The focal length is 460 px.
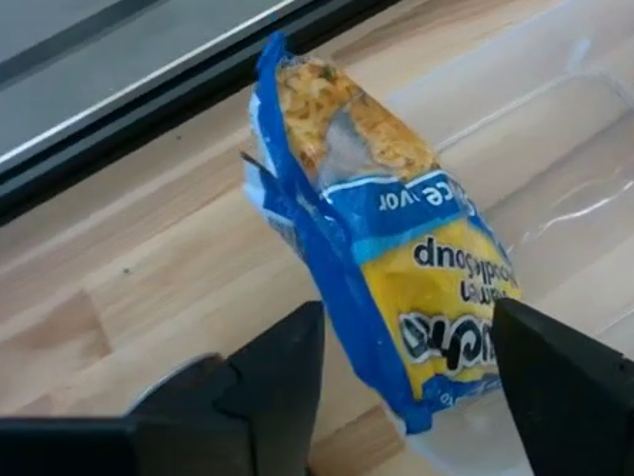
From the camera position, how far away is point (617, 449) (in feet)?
0.189

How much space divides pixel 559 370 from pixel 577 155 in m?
0.194

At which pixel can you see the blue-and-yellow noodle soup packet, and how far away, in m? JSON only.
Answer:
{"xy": [393, 290], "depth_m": 0.123}

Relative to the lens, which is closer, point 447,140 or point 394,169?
point 394,169

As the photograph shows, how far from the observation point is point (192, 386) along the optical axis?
0.225 ft

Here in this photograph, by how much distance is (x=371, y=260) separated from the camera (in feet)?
0.366

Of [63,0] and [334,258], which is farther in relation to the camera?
[63,0]

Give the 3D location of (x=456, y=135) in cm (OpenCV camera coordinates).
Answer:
(7.5, -5.5, 24.2)

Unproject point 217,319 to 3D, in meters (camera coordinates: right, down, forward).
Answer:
(-0.049, 0.041, 0.237)

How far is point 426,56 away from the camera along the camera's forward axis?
0.852 ft

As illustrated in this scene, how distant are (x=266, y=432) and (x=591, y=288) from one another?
19.8cm

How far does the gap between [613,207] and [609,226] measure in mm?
10

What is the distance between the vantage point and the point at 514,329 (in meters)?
0.088

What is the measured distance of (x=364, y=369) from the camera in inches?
4.17

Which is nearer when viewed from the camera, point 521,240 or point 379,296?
point 379,296

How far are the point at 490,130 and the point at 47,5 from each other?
1482 millimetres

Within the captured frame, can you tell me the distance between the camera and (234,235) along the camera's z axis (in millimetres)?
248

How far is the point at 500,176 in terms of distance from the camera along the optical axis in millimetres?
231
